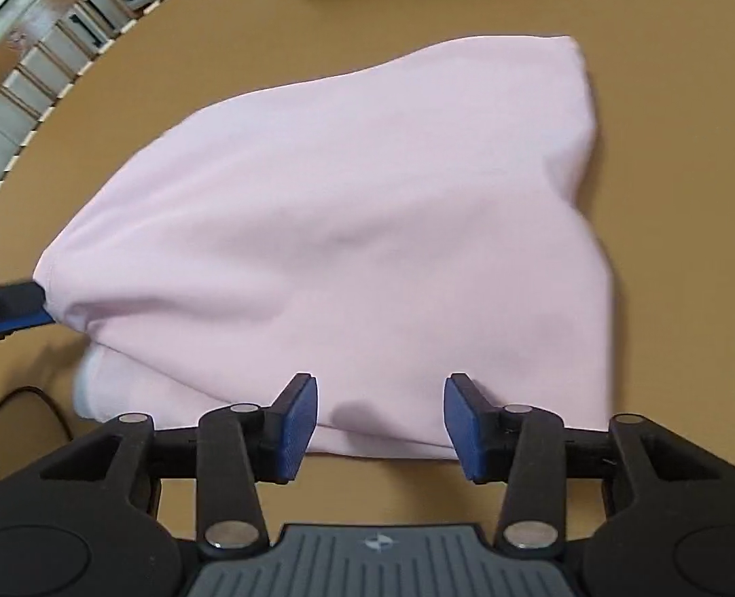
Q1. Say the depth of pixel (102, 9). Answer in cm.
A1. 116.4 cm from the camera.

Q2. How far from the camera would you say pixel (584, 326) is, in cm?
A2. Roughly 14.1 cm from the viewpoint.

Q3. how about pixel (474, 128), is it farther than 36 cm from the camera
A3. nope

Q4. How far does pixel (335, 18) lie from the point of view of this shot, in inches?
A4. Close to 13.9 in.

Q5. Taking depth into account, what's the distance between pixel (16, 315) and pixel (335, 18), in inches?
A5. They're about 12.1 in apart.

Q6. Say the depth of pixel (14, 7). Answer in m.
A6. Roughly 0.939 m from the viewpoint.

